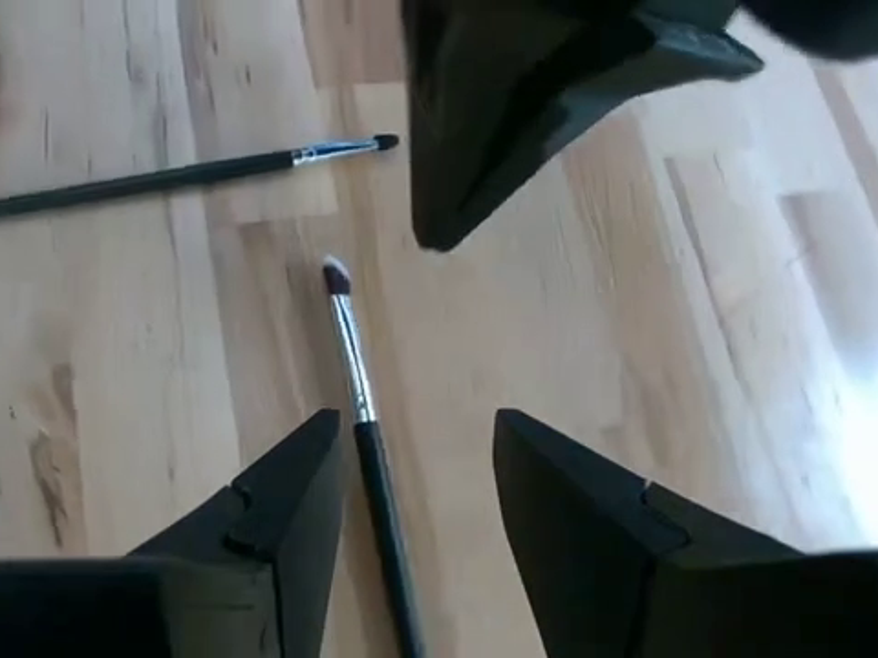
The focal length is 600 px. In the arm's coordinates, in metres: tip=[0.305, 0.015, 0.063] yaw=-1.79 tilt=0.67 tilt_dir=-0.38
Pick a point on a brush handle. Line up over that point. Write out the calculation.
Brush handle: at (370, 446)
Going straight down, the gripper lands at: (375, 461)
Error right in the picture ~ -0.002 m
Error up in the picture ~ 0.004 m
Picture right, in the arm's axes = (cos(yaw), sin(yaw)) = (cos(-1.79), sin(-1.79)) = (-0.217, -0.976)
Picture up, in the arm's axes = (-sin(yaw), cos(yaw)) = (0.976, -0.217)
Move = error right * picture right + error up * picture up = -0.002 * (-0.217, -0.976) + 0.004 * (0.976, -0.217) = (0.004, 0.001) m
Target = tip + move = (0.305, 0.015) + (0.004, 0.001) = (0.309, 0.016) m
Length of the move = sqrt(0.004**2 + 0.001**2) = 0.004 m
Lined up already (within 0.02 m)? 0.004 < 0.02, so yes
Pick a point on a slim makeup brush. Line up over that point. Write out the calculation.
Slim makeup brush: at (224, 170)
Going straight down, the gripper lands at: (375, 461)
Error right in the picture ~ -0.051 m
Error up in the picture ~ 0.092 m
Picture right, in the arm's axes = (cos(yaw), sin(yaw)) = (cos(-1.79), sin(-1.79)) = (-0.217, -0.976)
Picture up, in the arm's axes = (-sin(yaw), cos(yaw)) = (0.976, -0.217)
Move = error right * picture right + error up * picture up = -0.051 * (-0.217, -0.976) + 0.092 * (0.976, -0.217) = (0.101, 0.030) m
Target = tip + move = (0.305, 0.015) + (0.101, 0.030) = (0.406, 0.045) m
Length of the move = sqrt(0.101**2 + 0.030**2) = 0.105 m
Lined up already (within 0.02 m)? 0.105 >= 0.02, so no
